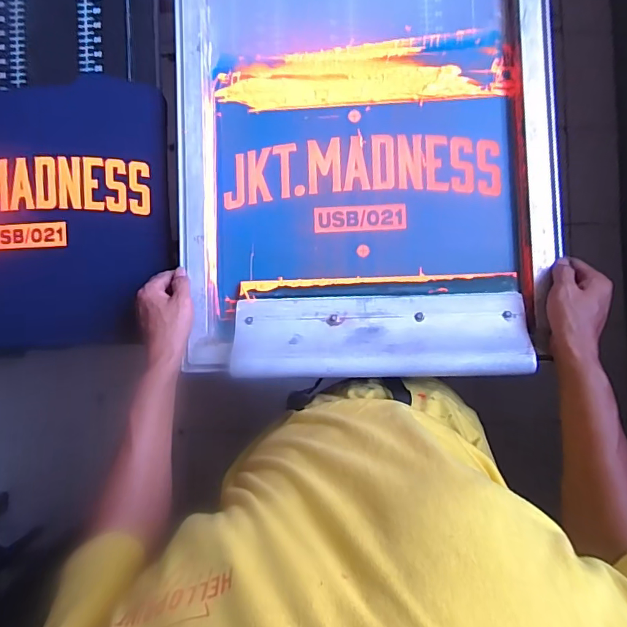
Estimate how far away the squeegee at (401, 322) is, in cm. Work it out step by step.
Endpoints: (234, 327), (527, 327)
True size: about 35.9 cm
Size in pixels = 527 - 234 = 293 px
Focal length: about 450 px
Depth = focal length * true size / size in pixels = 450 * 35.9 / 293 = 55.1 cm
